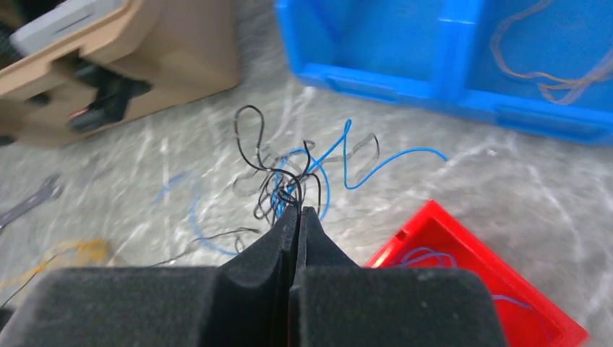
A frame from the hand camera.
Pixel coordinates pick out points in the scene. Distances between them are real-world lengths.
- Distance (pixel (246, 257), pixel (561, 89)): 316 mm
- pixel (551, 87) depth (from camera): 275 mm
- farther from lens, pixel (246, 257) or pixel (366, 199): pixel (366, 199)
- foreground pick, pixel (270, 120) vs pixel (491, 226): pixel (491, 226)
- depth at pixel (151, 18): 261 mm
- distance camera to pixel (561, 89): 272 mm
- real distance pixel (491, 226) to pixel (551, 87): 134 mm
